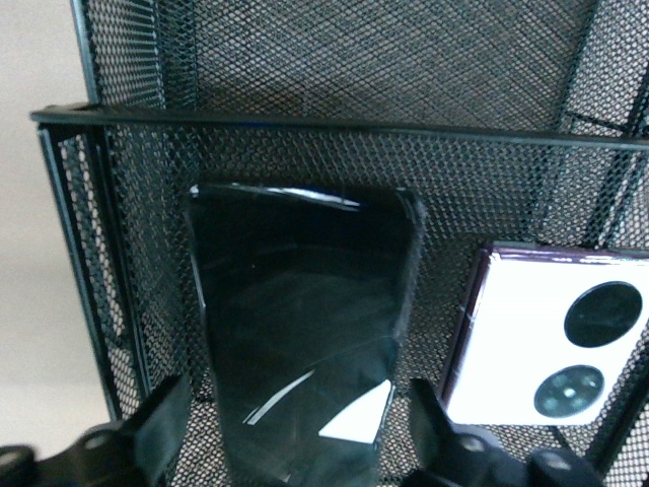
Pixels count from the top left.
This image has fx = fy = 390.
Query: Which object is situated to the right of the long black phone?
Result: A pale device with two dark circles
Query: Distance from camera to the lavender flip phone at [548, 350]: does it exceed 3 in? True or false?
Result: True
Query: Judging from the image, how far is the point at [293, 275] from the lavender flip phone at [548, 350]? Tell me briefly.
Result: Close to 4.2 in.
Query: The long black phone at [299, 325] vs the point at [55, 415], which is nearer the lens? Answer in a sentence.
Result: It's the long black phone at [299, 325].
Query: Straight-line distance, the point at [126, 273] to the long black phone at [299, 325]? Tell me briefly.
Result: About 2.6 in apart.
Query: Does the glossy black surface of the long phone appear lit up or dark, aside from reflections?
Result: Dark
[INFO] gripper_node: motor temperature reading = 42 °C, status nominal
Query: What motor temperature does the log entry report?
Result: 42 °C
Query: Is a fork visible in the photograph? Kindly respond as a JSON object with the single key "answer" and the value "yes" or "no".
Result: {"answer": "no"}
